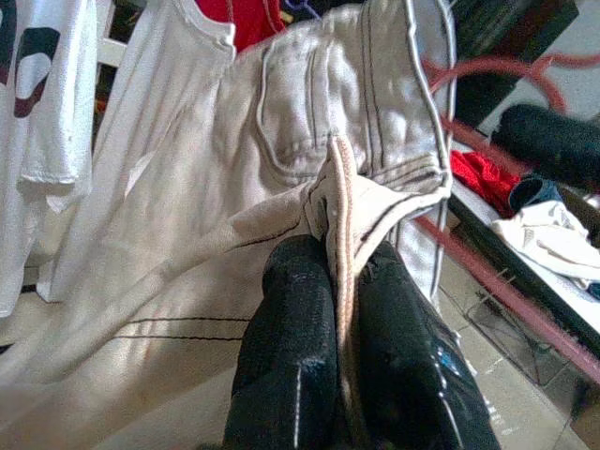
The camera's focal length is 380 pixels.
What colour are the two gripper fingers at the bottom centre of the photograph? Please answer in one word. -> Black
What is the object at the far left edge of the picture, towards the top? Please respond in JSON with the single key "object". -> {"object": "white garment with a dark print"}
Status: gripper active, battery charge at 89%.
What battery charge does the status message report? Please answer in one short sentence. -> The reported battery charge is 89%.
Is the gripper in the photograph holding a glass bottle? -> No, it is not.
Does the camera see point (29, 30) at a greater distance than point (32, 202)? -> No.
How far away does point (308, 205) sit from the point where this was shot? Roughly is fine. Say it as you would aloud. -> Nine centimetres.
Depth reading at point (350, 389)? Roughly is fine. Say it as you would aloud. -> Six centimetres.
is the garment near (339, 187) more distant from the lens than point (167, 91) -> No.
